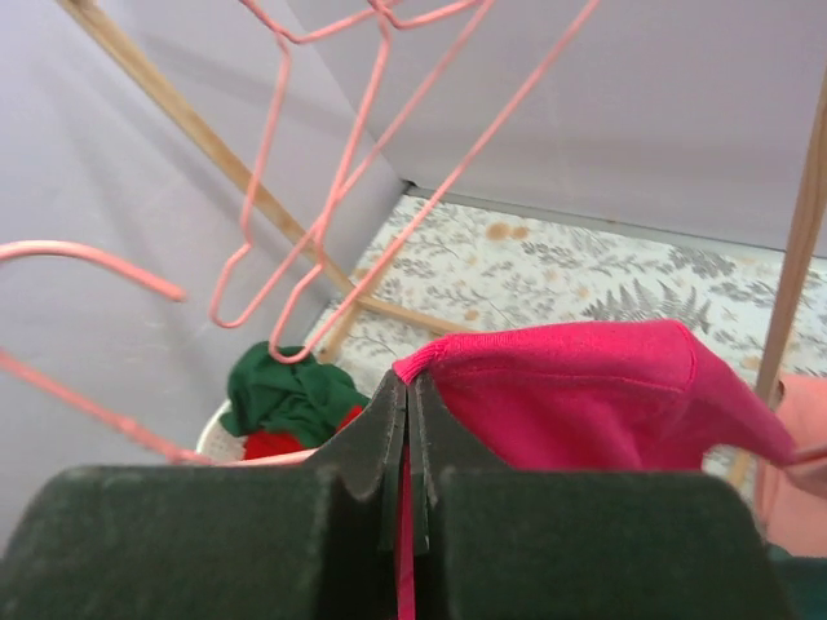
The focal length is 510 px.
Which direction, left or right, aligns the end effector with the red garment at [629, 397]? right
